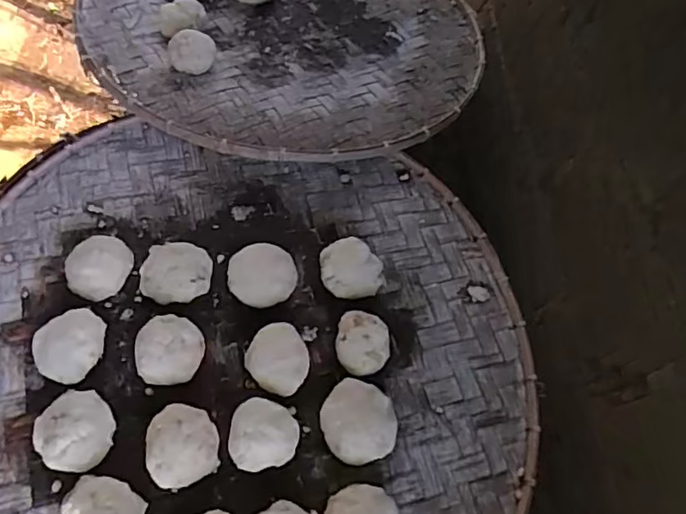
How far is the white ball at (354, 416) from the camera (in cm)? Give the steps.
Opposite edges: (357, 378), (357, 466)
Physical span ≈ 9.8 cm
Apparent span = 466 - 378 = 88 px
Focal length ≈ 560 px
Distance = focal length * physical span / apparent span = 560 * 9.8 / 88 = 62.4 cm
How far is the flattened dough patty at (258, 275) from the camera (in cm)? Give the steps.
Opposite edges: (227, 275), (298, 275)
Physical span ≈ 8.9 cm
Apparent span = 298 - 227 = 71 px
Distance = focal length * physical span / apparent span = 560 * 8.9 / 71 = 70.2 cm
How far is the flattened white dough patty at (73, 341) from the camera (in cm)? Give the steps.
Opposite edges: (69, 310), (68, 385)
Physical span ≈ 8.5 cm
Apparent span = sqrt((69 - 68)^2 + (385 - 310)^2) = 75 px
Distance = focal length * physical span / apparent span = 560 * 8.5 / 75 = 63.5 cm
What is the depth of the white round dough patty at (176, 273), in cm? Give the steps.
Opposite edges: (139, 272), (213, 272)
Physical span ≈ 9.1 cm
Apparent span = 213 - 139 = 74 px
Distance = focal length * physical span / apparent span = 560 * 9.1 / 74 = 68.9 cm
